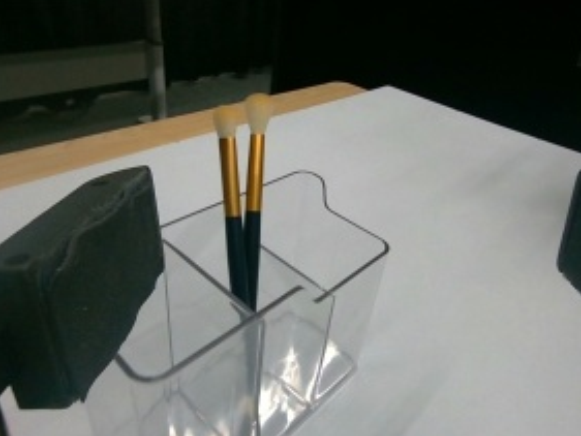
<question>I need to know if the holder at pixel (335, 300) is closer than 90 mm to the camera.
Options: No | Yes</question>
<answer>No</answer>
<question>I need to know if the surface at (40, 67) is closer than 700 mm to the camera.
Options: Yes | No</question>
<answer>No</answer>
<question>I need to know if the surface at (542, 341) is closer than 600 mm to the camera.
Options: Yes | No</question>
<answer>Yes</answer>
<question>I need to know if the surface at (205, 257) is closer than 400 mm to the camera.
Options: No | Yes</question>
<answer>Yes</answer>
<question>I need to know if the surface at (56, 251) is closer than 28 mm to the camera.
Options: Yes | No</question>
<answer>No</answer>
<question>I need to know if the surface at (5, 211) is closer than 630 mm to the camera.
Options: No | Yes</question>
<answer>Yes</answer>
